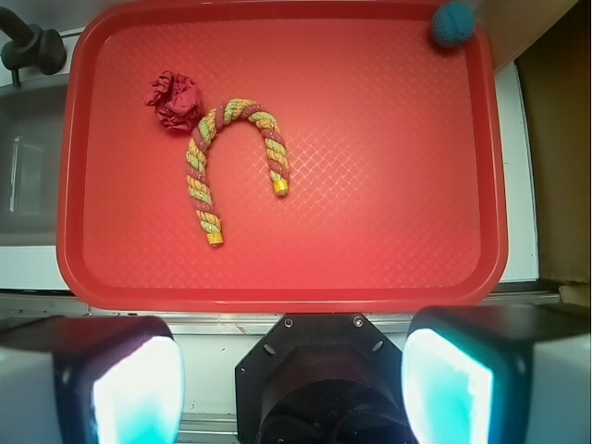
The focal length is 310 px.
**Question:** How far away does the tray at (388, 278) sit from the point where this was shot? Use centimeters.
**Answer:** The depth of the tray at (388, 278) is 27.3 centimeters.

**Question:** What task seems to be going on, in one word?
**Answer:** Sorting

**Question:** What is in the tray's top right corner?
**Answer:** It is a small blue ball.

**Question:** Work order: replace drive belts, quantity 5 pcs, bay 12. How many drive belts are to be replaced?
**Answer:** 5 pcs

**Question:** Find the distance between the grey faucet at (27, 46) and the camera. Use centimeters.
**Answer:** The z-distance from the camera to the grey faucet at (27, 46) is 26.8 centimeters.

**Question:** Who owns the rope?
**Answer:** Can't tell from the photo.

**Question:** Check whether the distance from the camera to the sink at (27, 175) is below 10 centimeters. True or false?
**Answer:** false

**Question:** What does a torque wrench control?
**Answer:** How tightly a bolt is turned.

